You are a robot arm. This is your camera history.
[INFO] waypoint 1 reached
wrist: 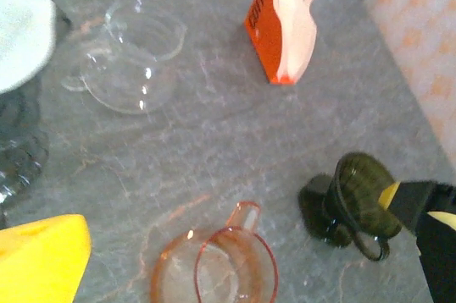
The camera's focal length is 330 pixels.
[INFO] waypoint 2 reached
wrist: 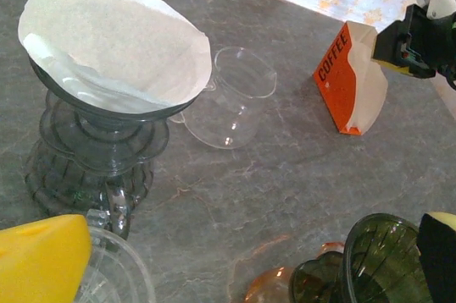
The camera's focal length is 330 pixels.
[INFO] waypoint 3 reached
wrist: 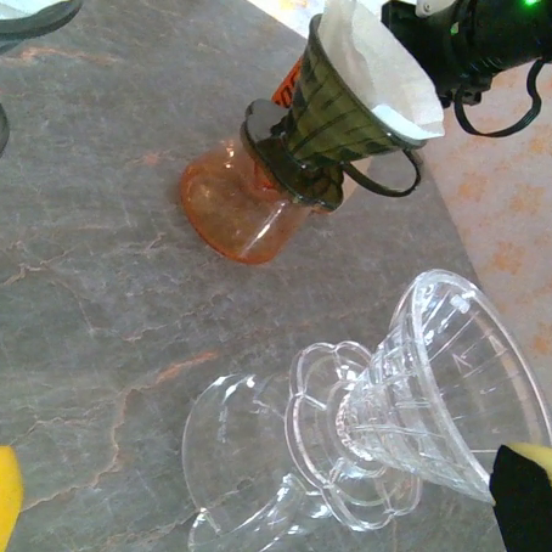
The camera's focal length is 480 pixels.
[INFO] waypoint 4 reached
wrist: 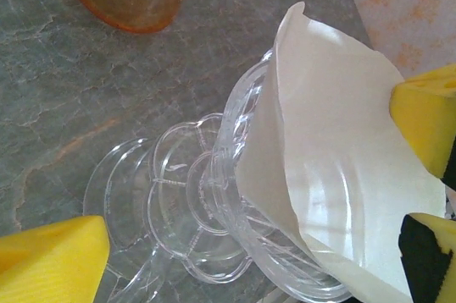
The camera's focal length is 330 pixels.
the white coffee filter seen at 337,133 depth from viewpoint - 14.3 cm
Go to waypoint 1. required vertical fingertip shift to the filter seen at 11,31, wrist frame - up 2.7 cm
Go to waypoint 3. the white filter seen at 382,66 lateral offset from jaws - right 7.2 cm
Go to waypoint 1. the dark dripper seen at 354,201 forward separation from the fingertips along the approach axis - 25.7 cm
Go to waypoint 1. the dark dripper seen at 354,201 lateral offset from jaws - right 12.8 cm
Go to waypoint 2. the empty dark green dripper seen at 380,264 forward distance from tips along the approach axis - 10.8 cm
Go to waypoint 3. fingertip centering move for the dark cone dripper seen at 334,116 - right 4.7 cm / up 4.3 cm
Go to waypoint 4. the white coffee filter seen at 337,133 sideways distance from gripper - right 3.6 cm
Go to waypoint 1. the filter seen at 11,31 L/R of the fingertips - left
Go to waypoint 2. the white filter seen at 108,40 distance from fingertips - 18.1 cm
